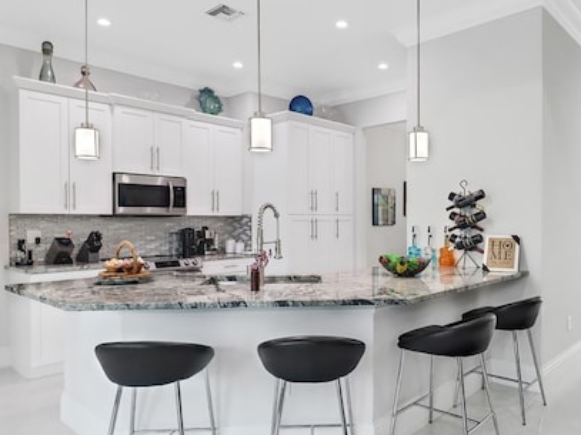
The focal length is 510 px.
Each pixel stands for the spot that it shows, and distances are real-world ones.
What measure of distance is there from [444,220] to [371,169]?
3258 millimetres

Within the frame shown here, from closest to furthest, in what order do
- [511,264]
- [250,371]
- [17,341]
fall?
[250,371] → [511,264] → [17,341]

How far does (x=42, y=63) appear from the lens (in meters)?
4.93

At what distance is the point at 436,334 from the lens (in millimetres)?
2466

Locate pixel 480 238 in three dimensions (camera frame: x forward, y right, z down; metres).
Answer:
(3.88, 1.51, 0.17)

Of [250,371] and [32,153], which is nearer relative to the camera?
[250,371]

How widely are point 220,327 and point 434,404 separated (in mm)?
1482

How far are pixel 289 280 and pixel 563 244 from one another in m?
2.33

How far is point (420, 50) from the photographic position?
4344mm

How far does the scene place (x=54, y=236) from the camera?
500 cm

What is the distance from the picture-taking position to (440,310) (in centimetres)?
316

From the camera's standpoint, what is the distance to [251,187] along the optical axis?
612 cm

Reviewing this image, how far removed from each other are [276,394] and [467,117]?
2713mm

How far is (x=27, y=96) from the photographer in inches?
181

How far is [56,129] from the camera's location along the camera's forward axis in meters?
4.72

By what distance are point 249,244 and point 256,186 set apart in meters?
0.71

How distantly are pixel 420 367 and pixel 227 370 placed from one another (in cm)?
119

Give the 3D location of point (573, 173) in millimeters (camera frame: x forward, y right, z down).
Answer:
(4081, 2396, -377)

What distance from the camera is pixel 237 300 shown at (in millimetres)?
2369

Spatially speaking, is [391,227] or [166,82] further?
[391,227]

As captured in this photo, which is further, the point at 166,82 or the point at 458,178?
the point at 166,82

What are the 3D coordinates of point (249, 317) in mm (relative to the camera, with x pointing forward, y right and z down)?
(2634, -208, 519)

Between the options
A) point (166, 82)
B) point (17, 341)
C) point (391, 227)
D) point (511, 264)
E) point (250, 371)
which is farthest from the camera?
point (391, 227)
